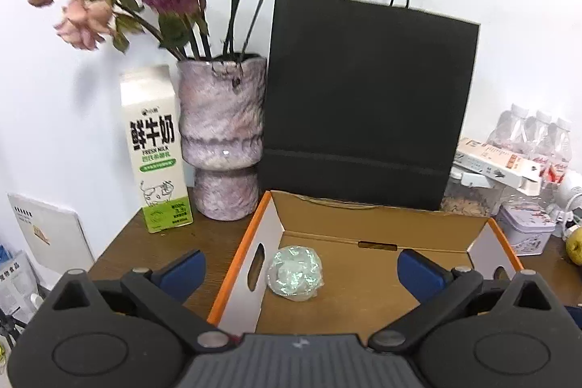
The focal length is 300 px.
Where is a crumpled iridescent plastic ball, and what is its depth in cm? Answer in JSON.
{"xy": [295, 274], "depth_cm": 30.2}
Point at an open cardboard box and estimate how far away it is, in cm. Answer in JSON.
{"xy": [245, 255], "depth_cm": 29.8}
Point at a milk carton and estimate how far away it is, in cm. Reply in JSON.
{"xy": [156, 151], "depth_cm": 36.3}
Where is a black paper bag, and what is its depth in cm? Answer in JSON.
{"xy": [368, 102], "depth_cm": 35.1}
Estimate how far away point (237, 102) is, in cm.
36.3
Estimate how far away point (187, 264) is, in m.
0.118
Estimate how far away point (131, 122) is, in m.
0.329
